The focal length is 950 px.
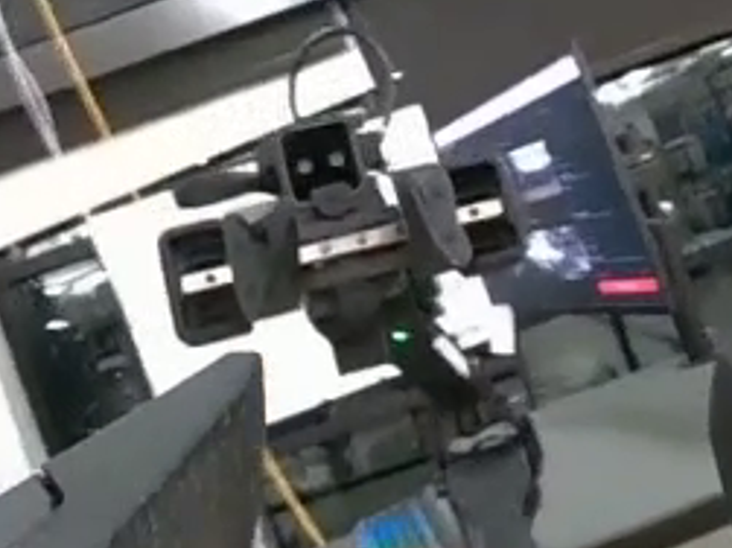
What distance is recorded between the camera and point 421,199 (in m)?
0.48

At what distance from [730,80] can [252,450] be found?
12.667ft

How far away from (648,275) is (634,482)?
0.26 meters

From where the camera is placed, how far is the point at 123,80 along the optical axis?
3708 millimetres

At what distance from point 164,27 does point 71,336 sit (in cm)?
124.8

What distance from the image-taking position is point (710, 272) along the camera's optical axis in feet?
11.74

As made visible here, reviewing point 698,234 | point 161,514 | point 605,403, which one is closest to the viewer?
point 161,514

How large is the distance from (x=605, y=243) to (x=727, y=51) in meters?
2.81

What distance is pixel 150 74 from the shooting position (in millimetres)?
3703

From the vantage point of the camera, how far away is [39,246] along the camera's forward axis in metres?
3.72

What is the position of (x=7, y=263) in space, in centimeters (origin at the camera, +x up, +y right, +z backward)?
(4.4, -138.2, -372.9)

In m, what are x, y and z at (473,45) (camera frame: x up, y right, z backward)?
(0.894, 0.425, -3.637)

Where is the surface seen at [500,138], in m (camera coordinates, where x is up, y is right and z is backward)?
(0.192, 0.191, -1.323)

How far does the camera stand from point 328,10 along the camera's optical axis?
12.051ft

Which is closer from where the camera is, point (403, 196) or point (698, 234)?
point (403, 196)

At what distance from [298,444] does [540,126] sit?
2.55m

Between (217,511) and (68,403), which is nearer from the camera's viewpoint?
(217,511)

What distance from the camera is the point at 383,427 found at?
11.667ft

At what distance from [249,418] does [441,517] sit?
1425 mm

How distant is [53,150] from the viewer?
12.170 ft

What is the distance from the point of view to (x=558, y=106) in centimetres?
113.2

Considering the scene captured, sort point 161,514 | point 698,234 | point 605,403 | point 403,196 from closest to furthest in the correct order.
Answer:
point 161,514 < point 403,196 < point 605,403 < point 698,234

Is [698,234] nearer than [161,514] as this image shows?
No
